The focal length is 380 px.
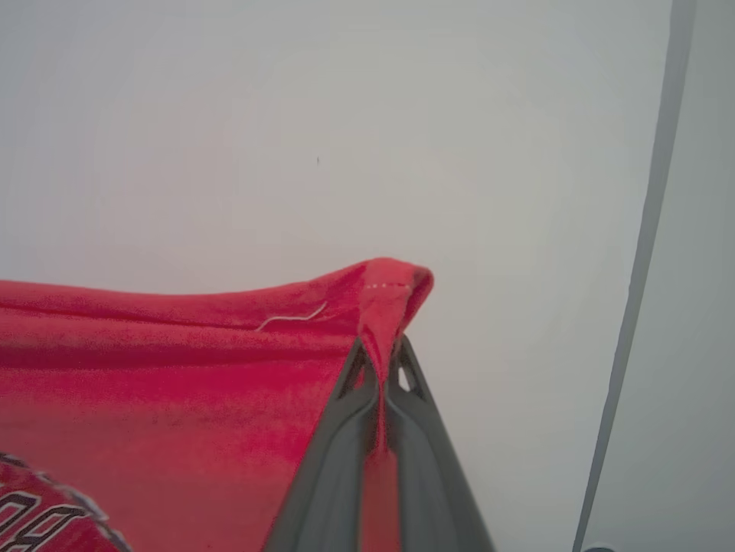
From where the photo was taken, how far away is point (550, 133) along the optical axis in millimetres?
349

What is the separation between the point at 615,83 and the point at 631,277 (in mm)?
191

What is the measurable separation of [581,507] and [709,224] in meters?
0.367

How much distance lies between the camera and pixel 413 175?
368mm

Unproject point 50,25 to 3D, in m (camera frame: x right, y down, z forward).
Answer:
(-0.294, -0.232, 0.357)

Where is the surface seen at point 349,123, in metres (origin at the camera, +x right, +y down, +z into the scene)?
(-0.017, -0.140, 0.359)

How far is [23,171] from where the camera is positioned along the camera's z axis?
1.307 ft

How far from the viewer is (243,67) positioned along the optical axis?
0.356 meters

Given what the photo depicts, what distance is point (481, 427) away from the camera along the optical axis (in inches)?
15.84

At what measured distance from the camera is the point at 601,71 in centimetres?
33.6

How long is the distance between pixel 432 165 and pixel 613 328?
0.868 feet

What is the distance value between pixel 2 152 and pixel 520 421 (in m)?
0.624

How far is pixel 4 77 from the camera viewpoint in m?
0.372

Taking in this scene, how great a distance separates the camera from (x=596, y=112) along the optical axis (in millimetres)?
342

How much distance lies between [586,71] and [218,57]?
0.329m

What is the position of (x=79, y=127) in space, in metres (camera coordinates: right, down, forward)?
(-0.285, -0.146, 0.383)

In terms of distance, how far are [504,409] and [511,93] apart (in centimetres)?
31.7

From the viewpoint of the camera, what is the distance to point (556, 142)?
351 mm
